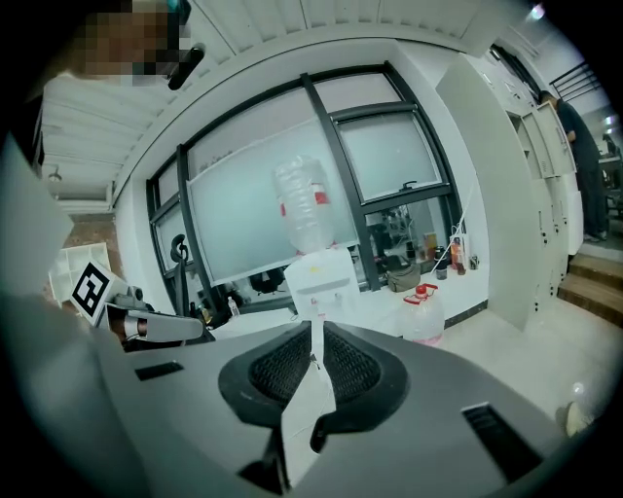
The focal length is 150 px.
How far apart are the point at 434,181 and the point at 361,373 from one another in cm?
157.5

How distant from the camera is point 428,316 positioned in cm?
63.9

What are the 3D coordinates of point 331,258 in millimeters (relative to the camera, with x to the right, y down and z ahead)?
(71, 29, 604)

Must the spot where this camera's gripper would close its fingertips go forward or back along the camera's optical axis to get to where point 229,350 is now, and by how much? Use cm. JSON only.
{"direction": "back", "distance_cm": 5.7}

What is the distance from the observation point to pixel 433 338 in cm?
62.0

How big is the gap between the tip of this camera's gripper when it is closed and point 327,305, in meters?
0.60

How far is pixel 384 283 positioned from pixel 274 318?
1000 mm

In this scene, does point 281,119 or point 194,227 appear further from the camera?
point 194,227

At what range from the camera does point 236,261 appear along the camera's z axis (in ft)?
4.61

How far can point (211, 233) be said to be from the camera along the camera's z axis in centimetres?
140.1

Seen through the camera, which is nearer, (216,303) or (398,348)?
(398,348)

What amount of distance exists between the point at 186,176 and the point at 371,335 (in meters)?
2.23

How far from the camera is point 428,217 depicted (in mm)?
1176

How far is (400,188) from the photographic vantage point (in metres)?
1.08

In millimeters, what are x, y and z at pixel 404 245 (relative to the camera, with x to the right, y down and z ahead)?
(838, -52, 1245)

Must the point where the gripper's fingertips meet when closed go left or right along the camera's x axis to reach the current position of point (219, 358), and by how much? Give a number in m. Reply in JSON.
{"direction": "left", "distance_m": 0.029}

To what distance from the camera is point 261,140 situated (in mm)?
1187

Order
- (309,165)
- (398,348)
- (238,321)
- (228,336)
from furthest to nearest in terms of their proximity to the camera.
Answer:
(238,321) → (228,336) → (309,165) → (398,348)

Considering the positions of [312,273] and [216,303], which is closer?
[312,273]

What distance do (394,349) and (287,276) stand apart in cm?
60.1

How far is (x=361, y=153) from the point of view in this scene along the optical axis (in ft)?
3.58

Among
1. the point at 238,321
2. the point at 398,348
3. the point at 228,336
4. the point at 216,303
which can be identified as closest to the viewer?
the point at 398,348

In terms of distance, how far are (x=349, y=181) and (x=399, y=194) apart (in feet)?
1.35

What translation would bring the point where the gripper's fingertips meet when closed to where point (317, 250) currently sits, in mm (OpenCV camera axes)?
(24, -56, 572)

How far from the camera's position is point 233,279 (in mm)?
1437

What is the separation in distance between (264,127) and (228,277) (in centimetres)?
160.4

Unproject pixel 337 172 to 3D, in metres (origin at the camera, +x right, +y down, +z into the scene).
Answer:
(0.194, -0.663, 1.148)
